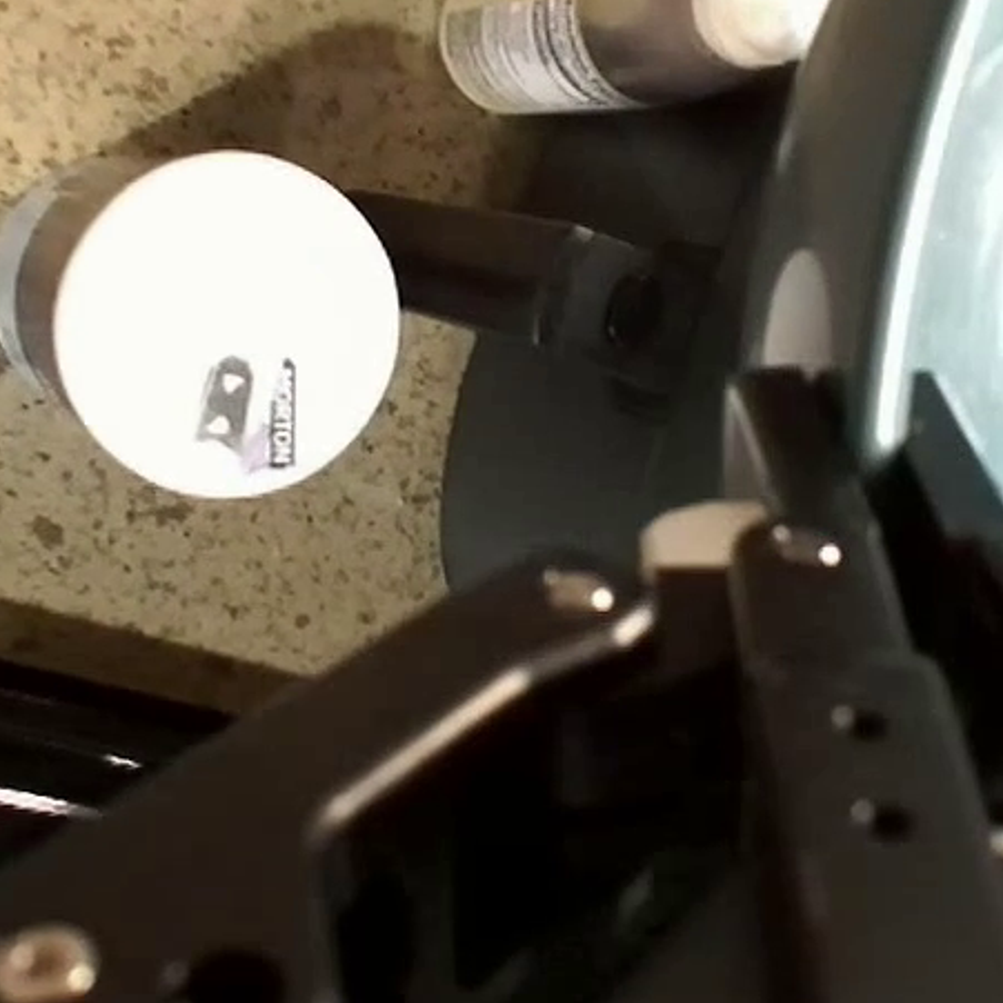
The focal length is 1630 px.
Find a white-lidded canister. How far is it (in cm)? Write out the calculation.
Location: (196, 288)
Opposite edges: (193, 156), (193, 497)
Size in the image = 497 − 156 = 341 px
Real size ≈ 8.3 cm
Depth = focal length × real size ÷ size in the image = 1630 × 8.3 ÷ 341 = 39.7 cm
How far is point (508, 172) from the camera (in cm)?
57.5
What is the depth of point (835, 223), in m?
0.16
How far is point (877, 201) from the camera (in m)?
0.15
